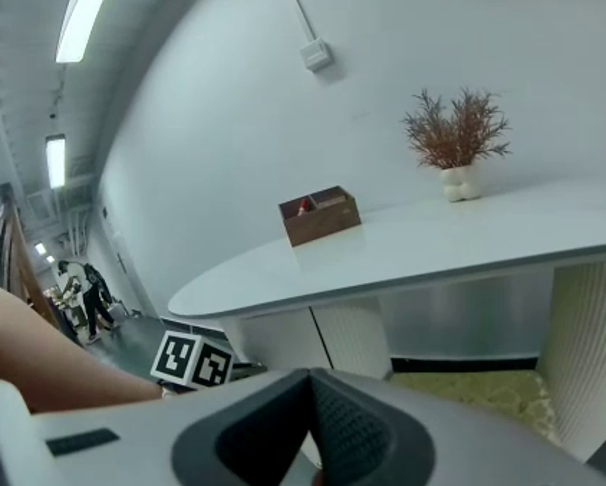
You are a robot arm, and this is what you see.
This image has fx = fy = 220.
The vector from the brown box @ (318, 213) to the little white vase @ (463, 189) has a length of 36 cm.
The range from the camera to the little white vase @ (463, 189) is 44 cm.
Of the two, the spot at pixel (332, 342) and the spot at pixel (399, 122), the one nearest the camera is the spot at pixel (332, 342).
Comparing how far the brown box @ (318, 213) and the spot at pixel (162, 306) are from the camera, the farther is the spot at pixel (162, 306).
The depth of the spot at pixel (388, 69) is 56 cm.
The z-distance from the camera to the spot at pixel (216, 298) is 34 cm.
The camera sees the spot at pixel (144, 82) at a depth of 124 cm.
